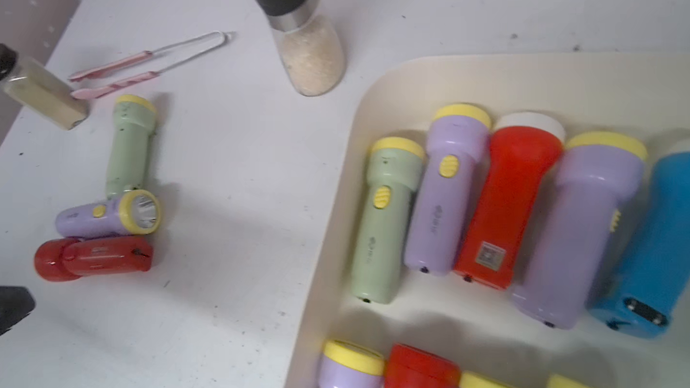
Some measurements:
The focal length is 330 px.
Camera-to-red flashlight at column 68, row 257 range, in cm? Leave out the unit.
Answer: 34.0
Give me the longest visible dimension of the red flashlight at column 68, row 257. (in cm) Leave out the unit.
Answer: 12.5
